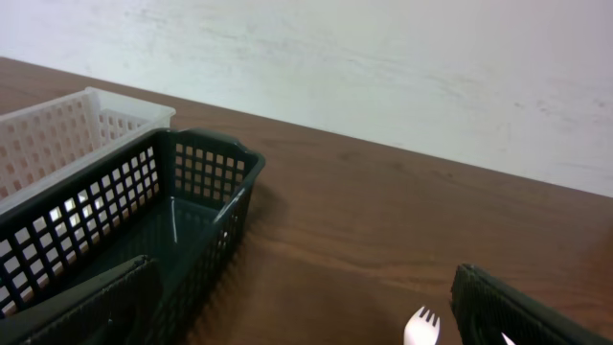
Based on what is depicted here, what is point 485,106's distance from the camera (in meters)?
0.528

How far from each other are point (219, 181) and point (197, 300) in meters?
0.139

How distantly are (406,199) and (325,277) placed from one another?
205 mm

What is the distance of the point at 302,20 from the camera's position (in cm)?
51.3

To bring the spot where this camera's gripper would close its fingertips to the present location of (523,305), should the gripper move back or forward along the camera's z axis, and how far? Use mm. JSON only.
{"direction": "back", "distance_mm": 27}

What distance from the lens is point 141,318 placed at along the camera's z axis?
8.7 cm

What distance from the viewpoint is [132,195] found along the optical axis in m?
0.325

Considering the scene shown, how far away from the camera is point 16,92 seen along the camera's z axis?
21.12 inches

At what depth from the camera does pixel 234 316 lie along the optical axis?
0.853ft

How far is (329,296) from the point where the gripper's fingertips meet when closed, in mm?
216

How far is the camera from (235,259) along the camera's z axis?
1.022ft

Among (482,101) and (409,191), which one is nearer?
(409,191)

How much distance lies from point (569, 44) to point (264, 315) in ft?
1.868

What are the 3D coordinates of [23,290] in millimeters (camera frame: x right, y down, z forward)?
(-198, 84, 217)

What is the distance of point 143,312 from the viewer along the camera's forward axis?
0.088 metres

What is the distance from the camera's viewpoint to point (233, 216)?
27.3 centimetres

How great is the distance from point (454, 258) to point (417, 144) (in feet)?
0.880

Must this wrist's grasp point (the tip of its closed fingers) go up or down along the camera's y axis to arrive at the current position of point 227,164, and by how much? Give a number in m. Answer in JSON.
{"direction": "up", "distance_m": 0.043}

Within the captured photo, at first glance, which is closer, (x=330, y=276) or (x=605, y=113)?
(x=330, y=276)

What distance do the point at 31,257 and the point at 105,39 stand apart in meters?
0.530

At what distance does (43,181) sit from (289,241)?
22.4cm

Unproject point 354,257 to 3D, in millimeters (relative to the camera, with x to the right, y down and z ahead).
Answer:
(56, 95, 342)

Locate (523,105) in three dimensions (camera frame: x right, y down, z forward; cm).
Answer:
(36.9, -10.9, 51.7)

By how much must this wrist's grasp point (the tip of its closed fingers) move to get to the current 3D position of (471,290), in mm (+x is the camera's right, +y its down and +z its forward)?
(46, -2, -10)

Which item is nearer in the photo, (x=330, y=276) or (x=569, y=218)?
(x=330, y=276)

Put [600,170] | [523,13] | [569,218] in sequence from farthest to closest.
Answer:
[600,170] > [569,218] > [523,13]

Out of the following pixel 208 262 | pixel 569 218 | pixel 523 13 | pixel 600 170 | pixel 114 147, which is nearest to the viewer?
pixel 208 262
